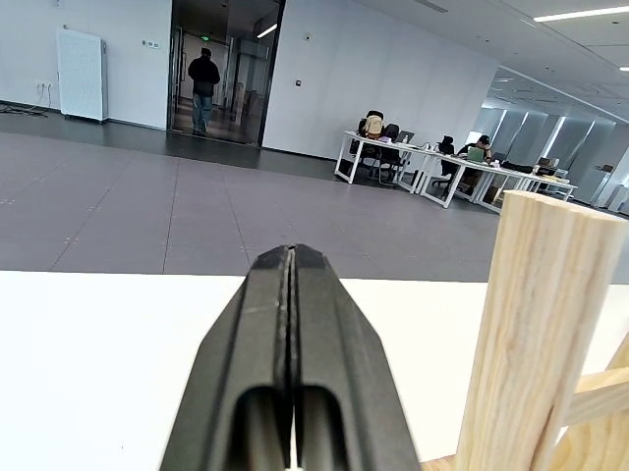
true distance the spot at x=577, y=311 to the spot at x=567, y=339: 12 mm.
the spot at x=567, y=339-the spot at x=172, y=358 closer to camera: The spot at x=567, y=339.
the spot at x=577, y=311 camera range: 109 mm.
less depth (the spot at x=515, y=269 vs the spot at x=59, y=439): The spot at x=515, y=269.
